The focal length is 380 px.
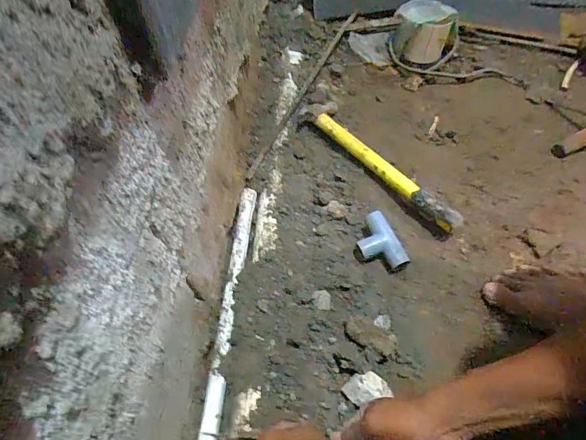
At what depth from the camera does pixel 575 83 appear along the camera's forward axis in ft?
2.420

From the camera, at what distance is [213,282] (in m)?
0.528

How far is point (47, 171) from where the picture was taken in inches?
7.83

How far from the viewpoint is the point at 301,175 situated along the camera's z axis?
2.133 ft

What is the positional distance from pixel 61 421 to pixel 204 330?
10.60 inches

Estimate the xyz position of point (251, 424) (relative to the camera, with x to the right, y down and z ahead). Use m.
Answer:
(-0.050, 0.240, 0.448)

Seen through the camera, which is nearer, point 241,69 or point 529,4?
point 241,69

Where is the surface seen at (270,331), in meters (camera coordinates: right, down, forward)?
(-0.029, 0.146, 0.496)

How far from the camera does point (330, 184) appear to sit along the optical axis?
0.640 meters

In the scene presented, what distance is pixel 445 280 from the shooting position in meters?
0.531

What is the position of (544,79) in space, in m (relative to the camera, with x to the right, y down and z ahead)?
(0.497, -0.276, 0.749)

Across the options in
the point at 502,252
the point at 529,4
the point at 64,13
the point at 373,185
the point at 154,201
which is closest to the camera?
the point at 64,13

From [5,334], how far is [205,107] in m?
0.373

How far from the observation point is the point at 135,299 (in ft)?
1.054

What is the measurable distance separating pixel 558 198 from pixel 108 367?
66.4 centimetres

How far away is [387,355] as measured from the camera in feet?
1.531

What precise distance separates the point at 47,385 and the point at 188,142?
0.285 m

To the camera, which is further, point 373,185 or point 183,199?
point 373,185

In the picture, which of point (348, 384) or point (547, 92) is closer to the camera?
point (348, 384)

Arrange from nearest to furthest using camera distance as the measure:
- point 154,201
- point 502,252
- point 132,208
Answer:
point 132,208 < point 154,201 < point 502,252

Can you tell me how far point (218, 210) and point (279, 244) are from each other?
105 mm

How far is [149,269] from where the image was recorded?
346 millimetres

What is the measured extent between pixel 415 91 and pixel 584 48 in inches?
13.77
